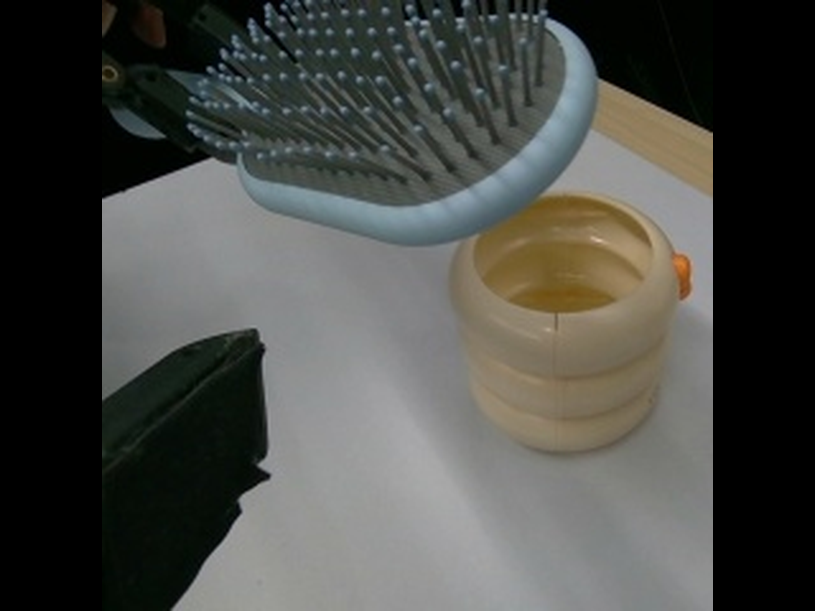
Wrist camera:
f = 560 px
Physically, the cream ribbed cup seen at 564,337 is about 0.125 meters in length.
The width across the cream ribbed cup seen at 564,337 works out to 0.088 meters.
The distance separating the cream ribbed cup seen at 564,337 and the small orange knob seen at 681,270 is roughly 0.064 meters.
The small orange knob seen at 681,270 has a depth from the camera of 0.237 meters.
